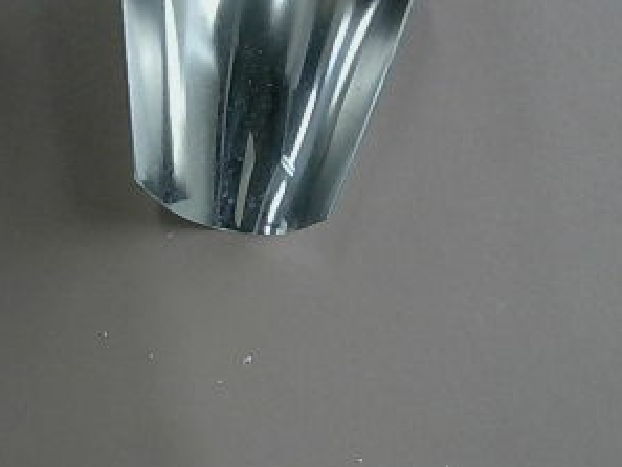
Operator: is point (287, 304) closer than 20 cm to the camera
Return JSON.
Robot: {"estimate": false}
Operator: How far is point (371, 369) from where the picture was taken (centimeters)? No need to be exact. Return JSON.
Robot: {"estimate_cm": 35}
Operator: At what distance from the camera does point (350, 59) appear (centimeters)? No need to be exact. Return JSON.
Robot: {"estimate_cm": 33}
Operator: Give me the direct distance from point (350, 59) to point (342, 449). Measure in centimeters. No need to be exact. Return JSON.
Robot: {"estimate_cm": 14}
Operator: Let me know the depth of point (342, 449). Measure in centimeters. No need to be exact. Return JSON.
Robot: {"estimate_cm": 35}
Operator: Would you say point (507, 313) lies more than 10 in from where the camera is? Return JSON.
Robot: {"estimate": true}
